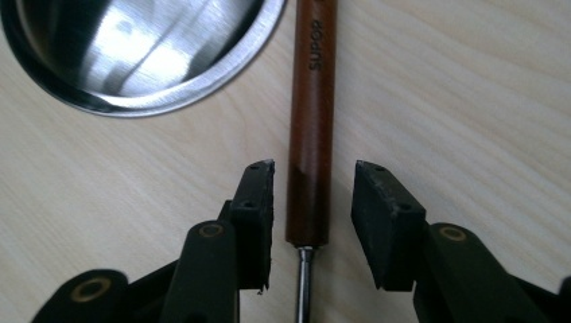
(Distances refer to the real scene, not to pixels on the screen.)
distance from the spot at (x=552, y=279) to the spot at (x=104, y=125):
21 centimeters
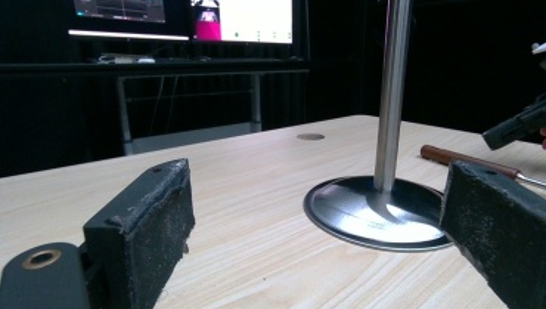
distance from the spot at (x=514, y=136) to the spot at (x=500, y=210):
36 centimeters
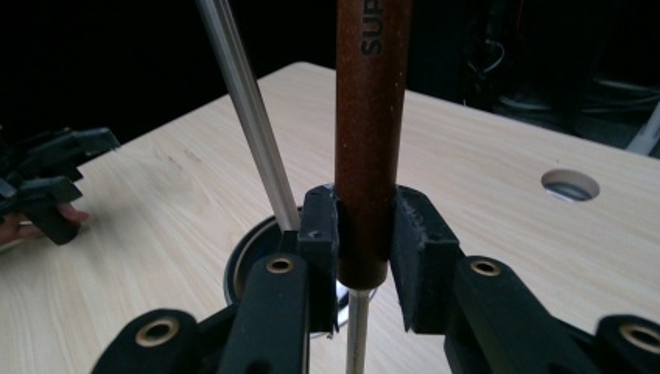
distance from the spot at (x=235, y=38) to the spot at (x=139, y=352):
17 centimeters
